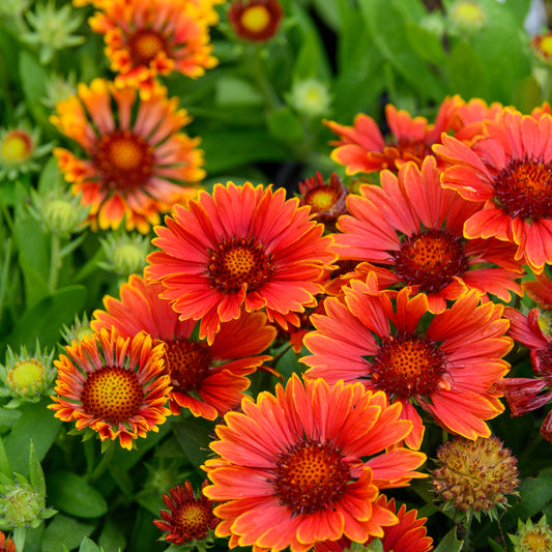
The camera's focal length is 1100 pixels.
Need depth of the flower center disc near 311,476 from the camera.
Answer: Depth: 0.389 meters.
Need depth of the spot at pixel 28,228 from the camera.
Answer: Depth: 0.528 meters.
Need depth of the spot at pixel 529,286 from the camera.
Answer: Depth: 0.440 meters.
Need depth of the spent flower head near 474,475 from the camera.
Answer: Depth: 0.392 meters.
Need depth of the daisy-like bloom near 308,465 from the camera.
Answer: Depth: 0.391 meters.
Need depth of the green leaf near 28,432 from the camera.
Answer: Depth: 0.454 meters.
